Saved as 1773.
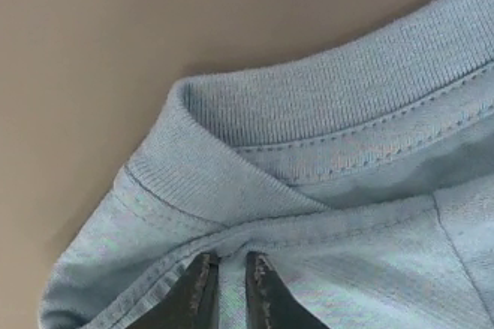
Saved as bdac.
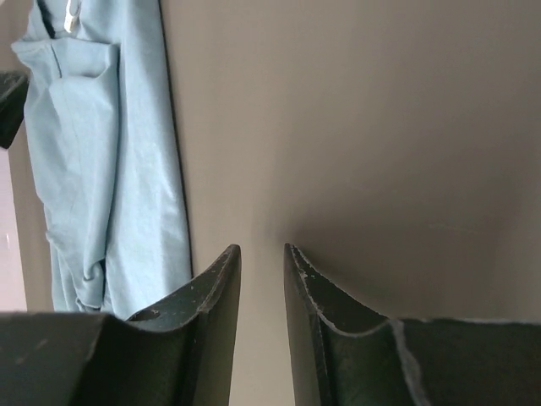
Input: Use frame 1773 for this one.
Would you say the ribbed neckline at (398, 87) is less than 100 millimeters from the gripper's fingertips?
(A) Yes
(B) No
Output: A
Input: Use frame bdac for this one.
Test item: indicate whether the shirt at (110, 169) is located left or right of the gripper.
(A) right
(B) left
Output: B
